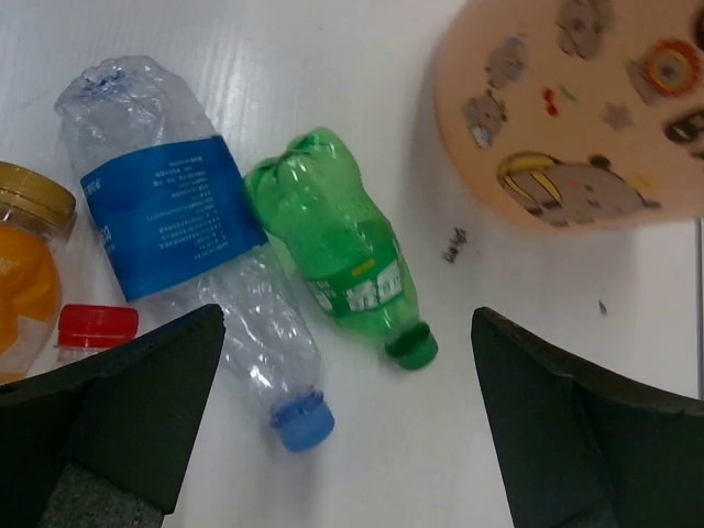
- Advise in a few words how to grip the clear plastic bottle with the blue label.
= Grip gently; thin plastic crushes easily.
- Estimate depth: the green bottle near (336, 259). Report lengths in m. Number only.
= 0.224
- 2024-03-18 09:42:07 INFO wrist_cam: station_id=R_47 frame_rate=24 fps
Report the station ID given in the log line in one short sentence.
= The station ID is R_47.
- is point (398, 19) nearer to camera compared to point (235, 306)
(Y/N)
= N.
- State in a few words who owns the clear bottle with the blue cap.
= Can't tell from the photo.
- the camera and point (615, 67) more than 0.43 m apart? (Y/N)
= N.
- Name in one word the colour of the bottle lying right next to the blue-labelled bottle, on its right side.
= Green
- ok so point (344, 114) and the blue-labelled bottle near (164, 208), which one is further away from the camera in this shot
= point (344, 114)
